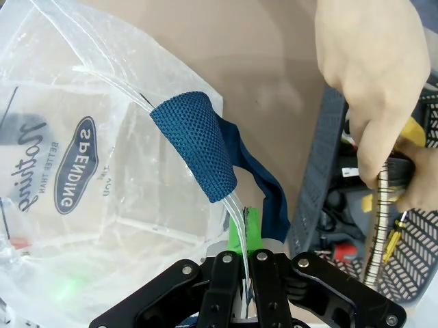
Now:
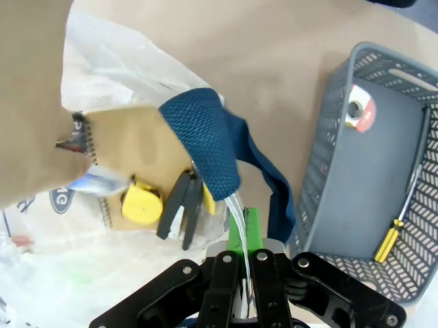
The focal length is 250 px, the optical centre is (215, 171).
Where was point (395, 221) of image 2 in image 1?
[396, 221]
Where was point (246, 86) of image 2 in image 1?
[246, 86]
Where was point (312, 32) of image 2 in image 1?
[311, 32]
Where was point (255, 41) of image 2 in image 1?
[255, 41]
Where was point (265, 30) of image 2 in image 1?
[264, 30]
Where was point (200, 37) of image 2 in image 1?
[200, 37]
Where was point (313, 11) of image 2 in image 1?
[312, 11]
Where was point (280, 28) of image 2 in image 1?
[279, 28]
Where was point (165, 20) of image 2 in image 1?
[165, 20]
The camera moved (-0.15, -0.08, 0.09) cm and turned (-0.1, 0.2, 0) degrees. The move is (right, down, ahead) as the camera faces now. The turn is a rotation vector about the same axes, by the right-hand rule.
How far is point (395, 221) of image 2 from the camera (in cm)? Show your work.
Match in image 1: (396, 221)
Lens distortion: too large to triangulate
Depth by eye ≈ 30.4 cm
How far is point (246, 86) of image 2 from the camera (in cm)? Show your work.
Match in image 1: (246, 86)
Lens distortion: small
With the camera's turn undone = (246, 86) rotated by (0.1, -0.2, 0) degrees = (245, 86)
Shift in x = 245 - 246 = -1 px, too small to triangulate
Depth by eye ≈ 30.9 cm
